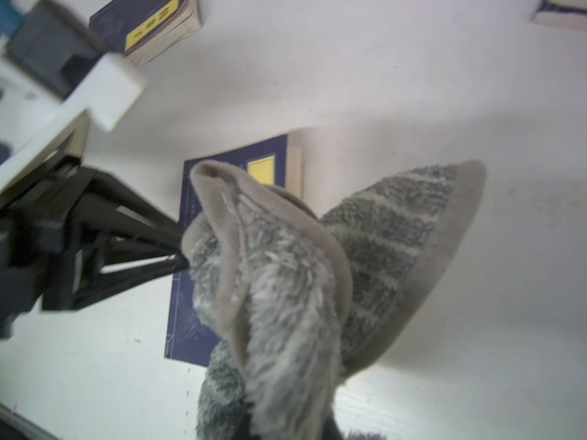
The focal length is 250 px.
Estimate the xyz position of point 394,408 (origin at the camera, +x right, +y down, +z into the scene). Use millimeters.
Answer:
(72, 126, 181)

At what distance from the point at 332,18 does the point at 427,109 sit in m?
0.126

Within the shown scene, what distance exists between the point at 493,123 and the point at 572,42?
73 millimetres

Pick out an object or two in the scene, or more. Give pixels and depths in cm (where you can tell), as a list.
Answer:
- blue book [189, 315]: 23.3 cm
- white table [501, 114]: 19.1 cm
- grey cloth [273, 285]

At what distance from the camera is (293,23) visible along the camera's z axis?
25.0 centimetres

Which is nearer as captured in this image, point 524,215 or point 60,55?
point 60,55

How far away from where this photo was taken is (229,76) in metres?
0.262

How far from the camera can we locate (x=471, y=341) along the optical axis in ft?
0.577

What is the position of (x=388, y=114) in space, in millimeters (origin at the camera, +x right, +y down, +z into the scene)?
(79, -83, 212)

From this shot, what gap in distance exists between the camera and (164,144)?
272mm

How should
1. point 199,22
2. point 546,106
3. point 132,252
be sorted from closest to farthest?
point 132,252 → point 546,106 → point 199,22

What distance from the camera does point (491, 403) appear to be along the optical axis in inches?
6.63

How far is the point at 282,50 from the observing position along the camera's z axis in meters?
0.249

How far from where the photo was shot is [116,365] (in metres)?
0.253

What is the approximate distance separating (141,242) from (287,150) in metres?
0.139

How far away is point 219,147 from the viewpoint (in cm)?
25.2

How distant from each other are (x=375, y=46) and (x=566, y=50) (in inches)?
5.23

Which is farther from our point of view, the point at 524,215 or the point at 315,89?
the point at 315,89
